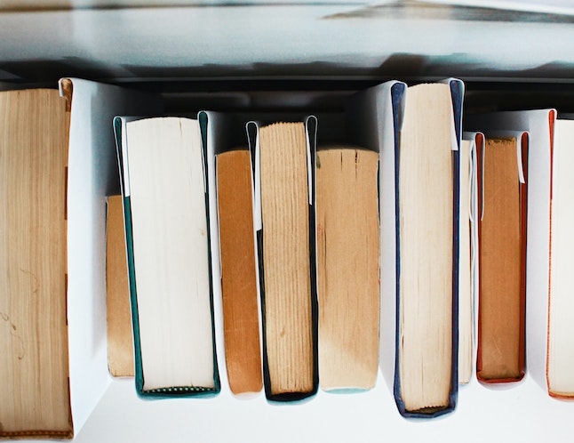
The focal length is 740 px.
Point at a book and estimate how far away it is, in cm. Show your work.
Location: (416, 237)
Opposite edges: (410, 87), (424, 415)
Span in pixels = sqrt((424 - 410)^2 + (415 - 87)^2) = 328 px
Physical span: about 15.5 cm
Distance from the camera = focal length * physical span / span in pixels = 740 * 15.5 / 328 = 35.0 cm
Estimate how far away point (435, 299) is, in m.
0.351
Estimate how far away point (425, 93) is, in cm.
33.8
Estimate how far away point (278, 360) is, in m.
0.356
